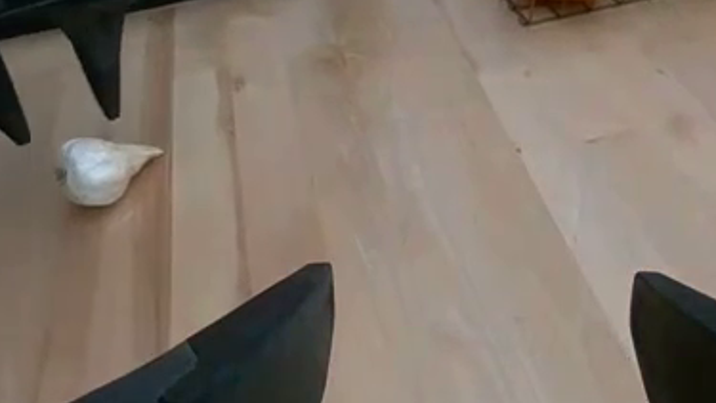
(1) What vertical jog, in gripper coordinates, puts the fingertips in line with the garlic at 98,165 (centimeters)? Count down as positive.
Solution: 7.2
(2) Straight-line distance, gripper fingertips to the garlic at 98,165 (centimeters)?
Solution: 36.6
